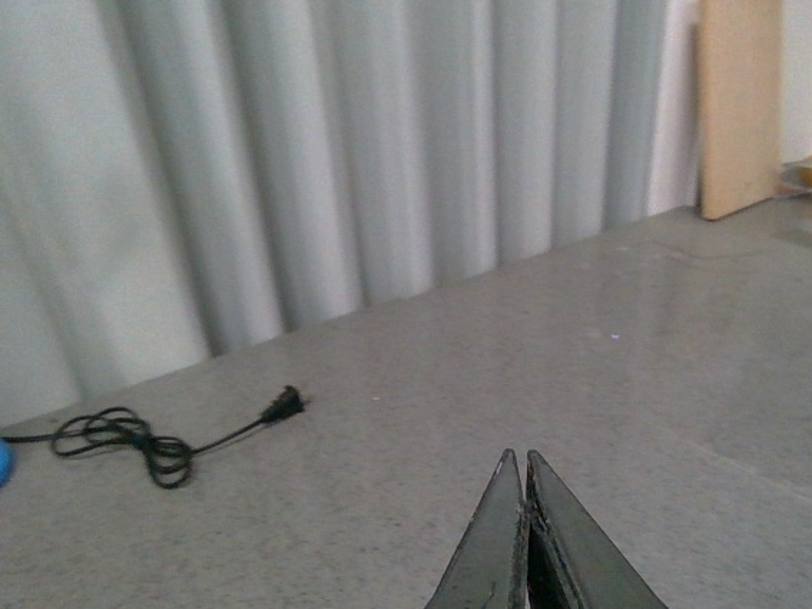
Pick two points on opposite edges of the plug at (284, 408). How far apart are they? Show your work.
Actual size ≈ 3.8 cm
Opposite edges: (271, 423), (300, 392)
Size in pixels = √((300 − 271)² + (423 − 392)²) = 42 px
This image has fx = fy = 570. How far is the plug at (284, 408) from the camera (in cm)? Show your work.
Distance from the camera = focal length × actual size ÷ size in pixels = 570 × 3.8 ÷ 42 = 51.6 cm
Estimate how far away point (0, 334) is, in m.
0.53
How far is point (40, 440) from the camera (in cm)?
52.5
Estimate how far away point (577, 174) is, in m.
0.95
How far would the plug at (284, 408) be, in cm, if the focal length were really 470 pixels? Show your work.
Distance from the camera = focal length × actual size ÷ size in pixels = 470 × 3.8 ÷ 42 = 42.5 cm
